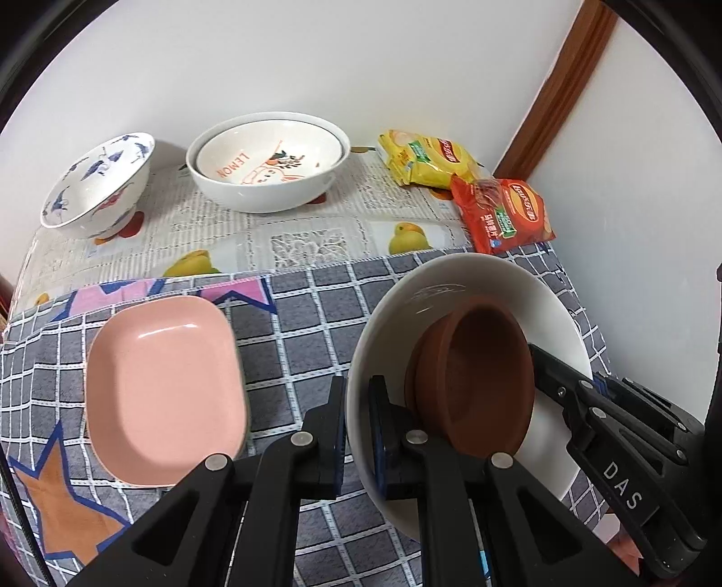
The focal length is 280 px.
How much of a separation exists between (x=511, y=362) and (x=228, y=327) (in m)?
0.181

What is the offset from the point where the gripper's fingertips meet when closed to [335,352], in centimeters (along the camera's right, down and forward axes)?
(-1.7, -0.2, 10.8)

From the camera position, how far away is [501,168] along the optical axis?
535 millimetres

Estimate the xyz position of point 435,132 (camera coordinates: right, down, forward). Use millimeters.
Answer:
(150, -344, 427)

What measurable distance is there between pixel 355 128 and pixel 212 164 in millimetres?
241

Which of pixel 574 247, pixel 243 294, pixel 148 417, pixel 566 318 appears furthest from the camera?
pixel 574 247

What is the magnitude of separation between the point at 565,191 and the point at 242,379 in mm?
660

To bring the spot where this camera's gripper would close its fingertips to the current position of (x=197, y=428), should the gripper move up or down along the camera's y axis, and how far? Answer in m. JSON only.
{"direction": "down", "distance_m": 0.052}

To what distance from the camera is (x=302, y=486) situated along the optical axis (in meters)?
0.064

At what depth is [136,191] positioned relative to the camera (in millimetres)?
219

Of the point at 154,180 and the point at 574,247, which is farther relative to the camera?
the point at 574,247

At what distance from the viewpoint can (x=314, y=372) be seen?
22.7 cm

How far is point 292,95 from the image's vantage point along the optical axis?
11.93 inches

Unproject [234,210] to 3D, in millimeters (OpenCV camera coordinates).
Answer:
(-133, -113, 266)

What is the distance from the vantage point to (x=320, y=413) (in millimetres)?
89

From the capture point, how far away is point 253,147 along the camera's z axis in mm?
322

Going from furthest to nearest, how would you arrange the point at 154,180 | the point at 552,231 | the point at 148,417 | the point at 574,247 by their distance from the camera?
the point at 574,247 > the point at 552,231 > the point at 154,180 > the point at 148,417

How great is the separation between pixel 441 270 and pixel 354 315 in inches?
6.11

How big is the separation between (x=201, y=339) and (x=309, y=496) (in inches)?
7.05

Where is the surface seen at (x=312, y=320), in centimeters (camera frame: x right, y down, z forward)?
(-3.9, 0.5, 24.8)

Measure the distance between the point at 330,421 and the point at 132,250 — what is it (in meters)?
0.316

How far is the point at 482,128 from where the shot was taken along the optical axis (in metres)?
0.434

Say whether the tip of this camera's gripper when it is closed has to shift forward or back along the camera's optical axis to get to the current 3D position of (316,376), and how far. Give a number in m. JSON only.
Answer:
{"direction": "forward", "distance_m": 0.096}

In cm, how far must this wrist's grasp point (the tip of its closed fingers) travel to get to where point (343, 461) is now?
5.6

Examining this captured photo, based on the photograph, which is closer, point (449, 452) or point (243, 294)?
point (449, 452)

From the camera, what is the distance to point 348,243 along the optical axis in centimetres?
29.4

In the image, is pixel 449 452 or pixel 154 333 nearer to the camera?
pixel 449 452
